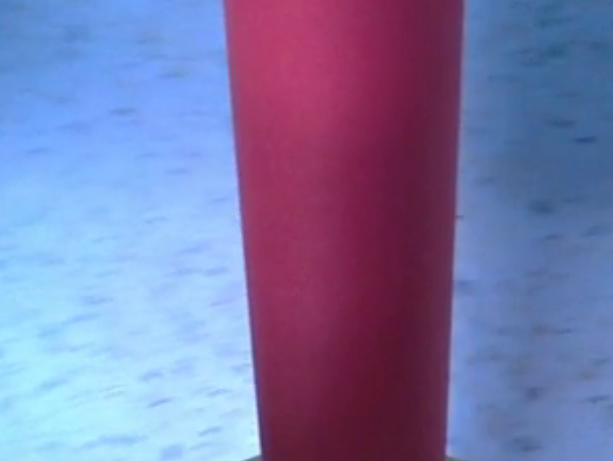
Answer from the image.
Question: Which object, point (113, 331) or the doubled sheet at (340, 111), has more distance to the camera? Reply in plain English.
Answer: Given point (113, 331) and the doubled sheet at (340, 111), the farther one from the lens is point (113, 331).

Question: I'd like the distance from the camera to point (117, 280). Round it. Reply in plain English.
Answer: Measured from the camera, point (117, 280) is 23 cm away.

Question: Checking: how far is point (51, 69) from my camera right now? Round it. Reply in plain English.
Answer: The distance between the lens and point (51, 69) is 24 cm.

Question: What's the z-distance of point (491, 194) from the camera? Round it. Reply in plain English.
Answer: The distance from the camera to point (491, 194) is 18 cm.

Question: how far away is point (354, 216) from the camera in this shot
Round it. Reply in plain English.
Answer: The depth at point (354, 216) is 5 cm.

